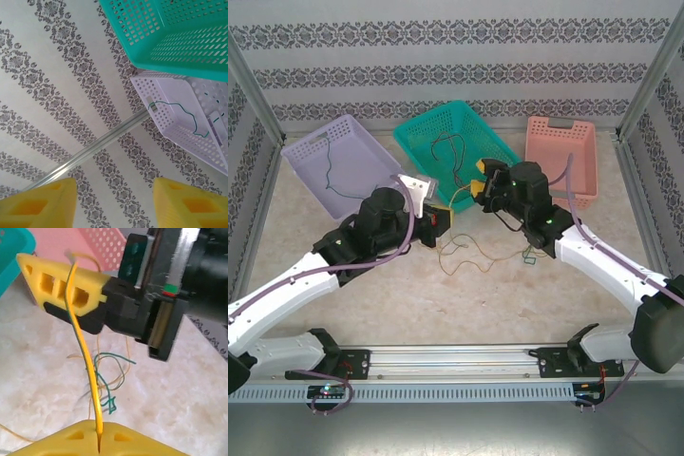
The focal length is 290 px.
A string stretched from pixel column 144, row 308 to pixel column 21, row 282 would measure 39.4 cm.
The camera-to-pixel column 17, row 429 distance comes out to 35.7 cm.
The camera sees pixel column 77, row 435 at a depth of 8.3 cm.
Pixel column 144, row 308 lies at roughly 14.0 cm from the camera.
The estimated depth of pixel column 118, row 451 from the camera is 7.4 cm.
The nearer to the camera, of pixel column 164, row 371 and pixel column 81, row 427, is pixel column 81, row 427.
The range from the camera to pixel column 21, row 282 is 48.5 cm.
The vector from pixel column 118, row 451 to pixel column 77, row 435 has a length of 1.4 cm.
